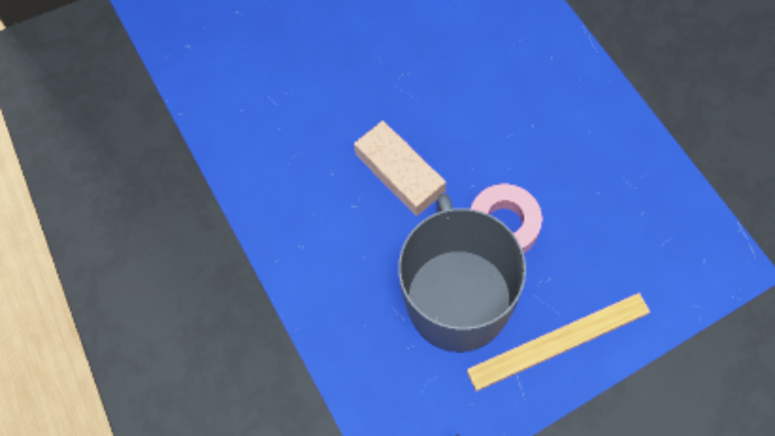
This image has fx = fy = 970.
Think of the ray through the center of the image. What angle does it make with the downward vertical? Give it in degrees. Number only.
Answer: 22
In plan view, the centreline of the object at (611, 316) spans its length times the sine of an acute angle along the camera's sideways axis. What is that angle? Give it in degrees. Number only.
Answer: 72
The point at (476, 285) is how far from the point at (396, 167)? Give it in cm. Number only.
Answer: 13
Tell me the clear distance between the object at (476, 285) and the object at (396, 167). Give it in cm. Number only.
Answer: 2
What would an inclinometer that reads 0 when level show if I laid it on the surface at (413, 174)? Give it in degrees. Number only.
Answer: 0
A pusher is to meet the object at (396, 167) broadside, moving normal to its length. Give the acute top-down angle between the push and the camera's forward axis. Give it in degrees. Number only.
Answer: 48
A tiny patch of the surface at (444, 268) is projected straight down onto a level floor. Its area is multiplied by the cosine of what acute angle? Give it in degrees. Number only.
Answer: 0
